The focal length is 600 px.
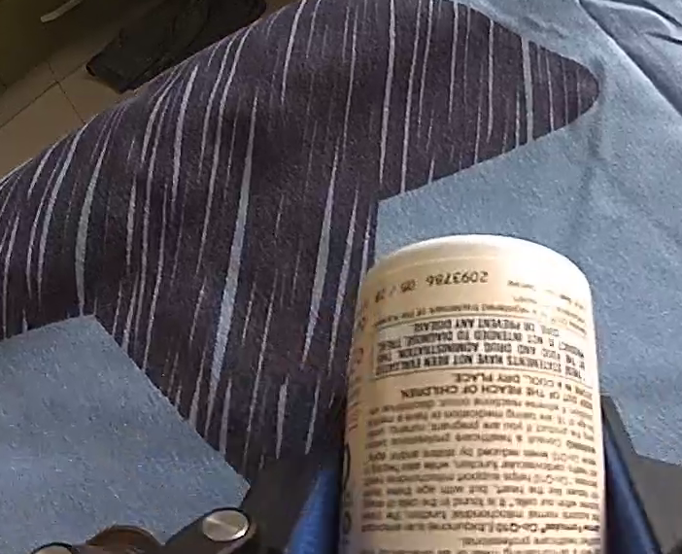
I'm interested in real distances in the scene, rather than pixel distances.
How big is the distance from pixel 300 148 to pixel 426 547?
4.28 inches

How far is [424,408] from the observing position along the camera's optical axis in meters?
0.090

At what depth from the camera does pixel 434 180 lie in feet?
0.502

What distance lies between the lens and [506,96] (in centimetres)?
15.9

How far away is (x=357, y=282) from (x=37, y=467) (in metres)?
0.096

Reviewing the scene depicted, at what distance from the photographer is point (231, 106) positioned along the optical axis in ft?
0.520

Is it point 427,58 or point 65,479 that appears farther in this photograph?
point 427,58

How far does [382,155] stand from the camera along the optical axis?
6.15 inches

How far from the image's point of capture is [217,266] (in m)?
0.150

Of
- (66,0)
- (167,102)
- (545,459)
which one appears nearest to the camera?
(545,459)

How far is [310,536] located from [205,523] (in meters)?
0.016

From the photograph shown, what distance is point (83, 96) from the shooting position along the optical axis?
1368mm

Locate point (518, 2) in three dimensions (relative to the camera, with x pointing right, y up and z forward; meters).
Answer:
(0.053, 0.087, 0.169)

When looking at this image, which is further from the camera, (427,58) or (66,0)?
(66,0)

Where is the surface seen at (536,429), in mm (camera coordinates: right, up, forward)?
(29, -23, 85)

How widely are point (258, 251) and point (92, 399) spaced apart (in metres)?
0.057

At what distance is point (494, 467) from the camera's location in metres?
0.082

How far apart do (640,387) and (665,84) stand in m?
0.099

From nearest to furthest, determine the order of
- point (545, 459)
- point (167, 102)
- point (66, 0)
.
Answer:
point (545, 459)
point (167, 102)
point (66, 0)

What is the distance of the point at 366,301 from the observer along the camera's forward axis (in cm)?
10.8

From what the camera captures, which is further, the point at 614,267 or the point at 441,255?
the point at 614,267

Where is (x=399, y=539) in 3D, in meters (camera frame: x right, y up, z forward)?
(0.007, -0.039, 0.082)

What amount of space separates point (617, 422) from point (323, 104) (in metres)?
0.111
